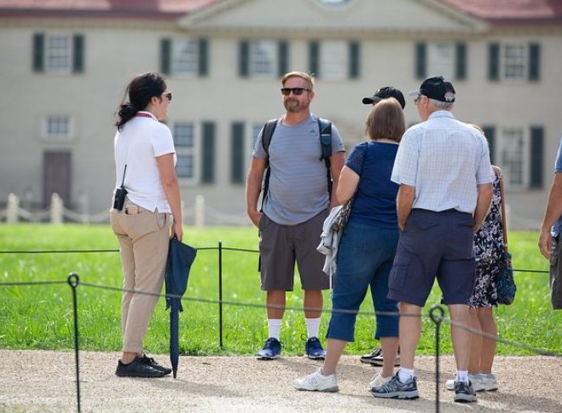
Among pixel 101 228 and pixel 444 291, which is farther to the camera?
pixel 101 228

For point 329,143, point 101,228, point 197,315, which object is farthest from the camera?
point 101,228

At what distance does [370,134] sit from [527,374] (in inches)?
110

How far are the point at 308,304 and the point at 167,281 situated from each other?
7.50 feet

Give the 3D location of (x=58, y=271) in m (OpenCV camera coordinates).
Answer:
(-3.09, 0.91, 35.69)

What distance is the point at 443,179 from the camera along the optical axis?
597 inches

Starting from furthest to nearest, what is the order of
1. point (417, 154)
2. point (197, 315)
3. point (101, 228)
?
point (101, 228)
point (197, 315)
point (417, 154)

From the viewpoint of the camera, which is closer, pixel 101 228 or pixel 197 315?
pixel 197 315

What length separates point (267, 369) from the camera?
17812mm

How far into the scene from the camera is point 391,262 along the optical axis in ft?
52.9

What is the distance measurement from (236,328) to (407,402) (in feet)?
21.6

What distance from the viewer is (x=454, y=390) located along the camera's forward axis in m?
15.5

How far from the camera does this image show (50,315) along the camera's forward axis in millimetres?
23062

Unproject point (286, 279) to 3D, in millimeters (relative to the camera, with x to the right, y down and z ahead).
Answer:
(44, 540, 19015)

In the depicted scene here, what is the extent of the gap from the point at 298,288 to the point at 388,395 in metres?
17.4

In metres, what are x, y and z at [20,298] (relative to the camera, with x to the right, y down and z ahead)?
(-2.75, 0.97, 27.06)

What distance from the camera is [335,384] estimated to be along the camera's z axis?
1598cm

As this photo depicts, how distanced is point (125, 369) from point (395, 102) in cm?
263

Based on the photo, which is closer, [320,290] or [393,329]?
[393,329]

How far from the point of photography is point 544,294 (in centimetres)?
3077

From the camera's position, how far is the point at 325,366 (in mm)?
15929

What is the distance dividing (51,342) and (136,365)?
10.9ft

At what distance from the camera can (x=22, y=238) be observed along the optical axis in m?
52.9
